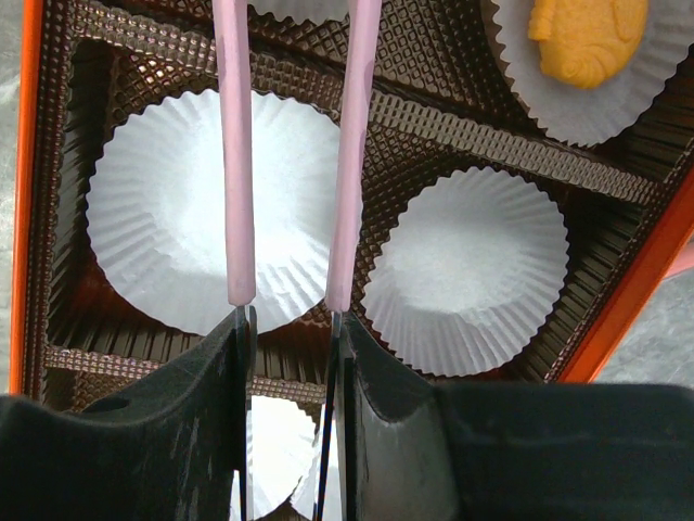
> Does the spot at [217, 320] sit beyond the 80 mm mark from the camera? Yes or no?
yes
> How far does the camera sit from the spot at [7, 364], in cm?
It's about 19.6 cm away.
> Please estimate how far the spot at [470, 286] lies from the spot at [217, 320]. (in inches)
Somewhere around 4.0 in.
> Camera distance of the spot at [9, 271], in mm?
About 178 mm.
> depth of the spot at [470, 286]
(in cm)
Its depth is about 19.4 cm.
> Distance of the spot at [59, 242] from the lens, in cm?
Somewhere near 13.5 cm.
